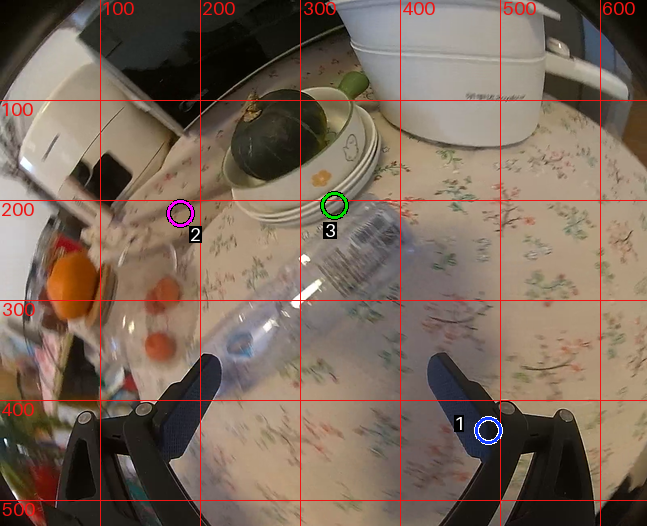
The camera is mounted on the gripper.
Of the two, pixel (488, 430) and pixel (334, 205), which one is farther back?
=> Looks like pixel (334, 205).
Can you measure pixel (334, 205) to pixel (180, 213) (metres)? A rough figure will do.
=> 0.28 metres or so.
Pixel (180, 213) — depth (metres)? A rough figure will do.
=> I'd estimate 0.35 metres.
